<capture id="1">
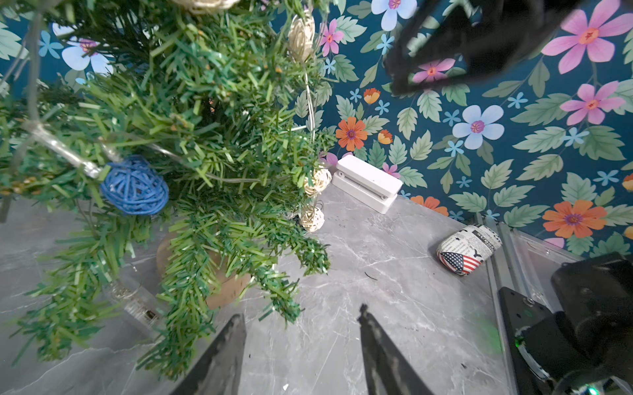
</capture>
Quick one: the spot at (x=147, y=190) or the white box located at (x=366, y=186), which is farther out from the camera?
white box located at (x=366, y=186)

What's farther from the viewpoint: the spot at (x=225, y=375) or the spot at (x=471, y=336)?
spot at (x=471, y=336)

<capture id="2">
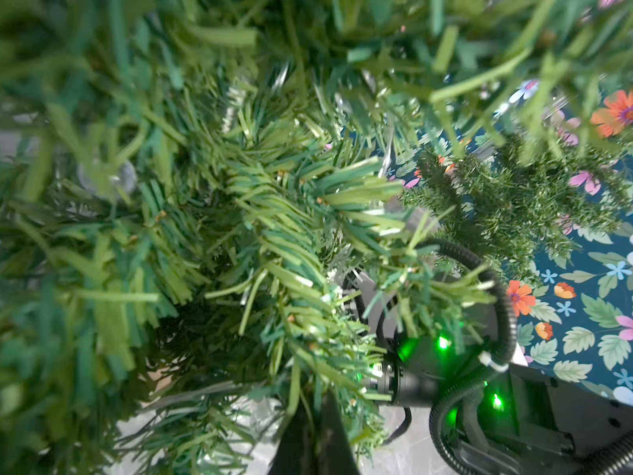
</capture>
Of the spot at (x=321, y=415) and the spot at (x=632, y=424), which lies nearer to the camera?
spot at (x=321, y=415)

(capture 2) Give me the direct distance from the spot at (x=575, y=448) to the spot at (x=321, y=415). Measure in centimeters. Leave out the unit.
21.9

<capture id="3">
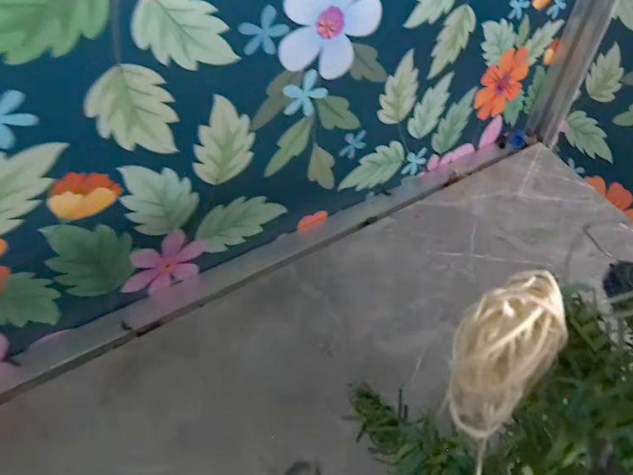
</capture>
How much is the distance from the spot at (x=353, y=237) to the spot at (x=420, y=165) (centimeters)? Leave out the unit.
11.9

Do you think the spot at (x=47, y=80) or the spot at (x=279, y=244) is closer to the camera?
spot at (x=47, y=80)

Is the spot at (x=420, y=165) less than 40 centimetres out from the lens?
no

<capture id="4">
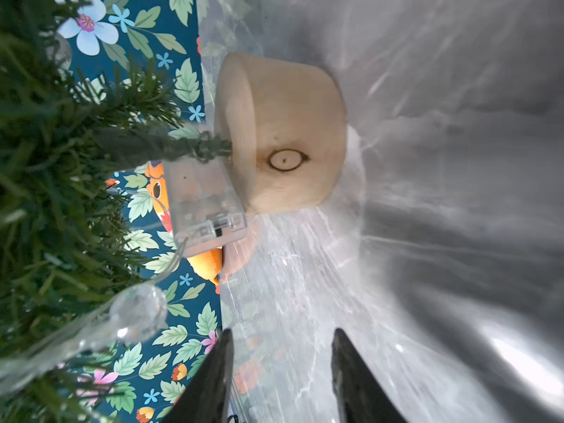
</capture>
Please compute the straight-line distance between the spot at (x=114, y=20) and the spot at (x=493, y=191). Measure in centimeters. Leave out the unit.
58.1

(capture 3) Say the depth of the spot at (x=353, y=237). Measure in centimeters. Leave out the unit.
53.1

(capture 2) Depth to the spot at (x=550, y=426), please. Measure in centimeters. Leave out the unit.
18.7

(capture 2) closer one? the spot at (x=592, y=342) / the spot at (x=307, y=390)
spot at (x=307, y=390)

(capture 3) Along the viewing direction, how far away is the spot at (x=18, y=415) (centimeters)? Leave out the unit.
41.2

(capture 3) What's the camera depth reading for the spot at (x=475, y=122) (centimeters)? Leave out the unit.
59.7

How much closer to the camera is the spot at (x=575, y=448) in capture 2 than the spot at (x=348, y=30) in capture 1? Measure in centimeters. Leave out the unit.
33.1

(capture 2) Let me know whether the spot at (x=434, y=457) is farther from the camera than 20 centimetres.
yes

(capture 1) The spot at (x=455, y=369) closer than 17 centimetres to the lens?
no

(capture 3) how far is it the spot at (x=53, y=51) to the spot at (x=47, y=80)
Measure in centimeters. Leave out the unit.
1.7

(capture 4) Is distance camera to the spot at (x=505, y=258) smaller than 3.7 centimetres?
no

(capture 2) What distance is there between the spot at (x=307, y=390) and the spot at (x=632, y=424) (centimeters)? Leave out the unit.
25.7

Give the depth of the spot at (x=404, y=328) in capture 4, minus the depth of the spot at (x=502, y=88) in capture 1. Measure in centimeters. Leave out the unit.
-31.3

